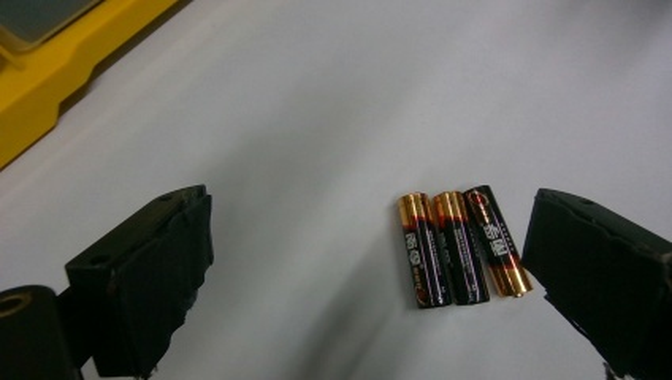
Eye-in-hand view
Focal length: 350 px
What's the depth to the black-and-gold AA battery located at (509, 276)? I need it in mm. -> Its depth is about 143 mm.
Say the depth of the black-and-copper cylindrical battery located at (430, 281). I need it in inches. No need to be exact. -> Its depth is about 6 in.
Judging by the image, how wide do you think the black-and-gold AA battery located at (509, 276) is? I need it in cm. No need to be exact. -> About 1 cm across.
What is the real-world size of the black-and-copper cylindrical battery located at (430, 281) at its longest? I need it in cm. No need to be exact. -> 5 cm or so.
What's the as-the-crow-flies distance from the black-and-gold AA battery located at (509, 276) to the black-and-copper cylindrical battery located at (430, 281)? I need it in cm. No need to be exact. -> I'd say 3 cm.
